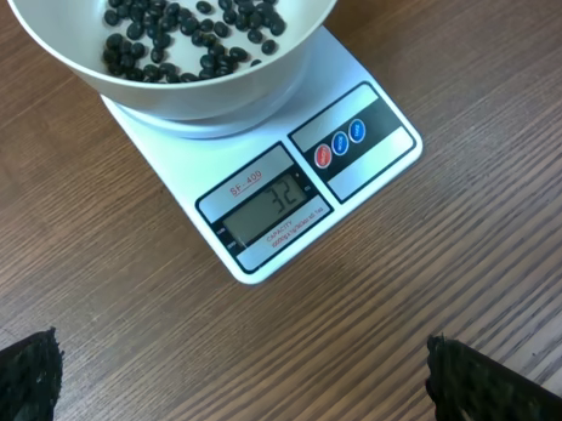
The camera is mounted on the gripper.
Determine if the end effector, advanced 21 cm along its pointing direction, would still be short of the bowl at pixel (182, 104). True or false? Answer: False
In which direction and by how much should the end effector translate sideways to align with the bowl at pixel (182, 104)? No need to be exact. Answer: I'd say 0.03 m left.
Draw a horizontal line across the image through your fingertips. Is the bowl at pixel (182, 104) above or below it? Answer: The bowl at pixel (182, 104) appears above the fingertips in the image.
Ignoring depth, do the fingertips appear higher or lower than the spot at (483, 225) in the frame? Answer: The fingertips are lower in the frame.
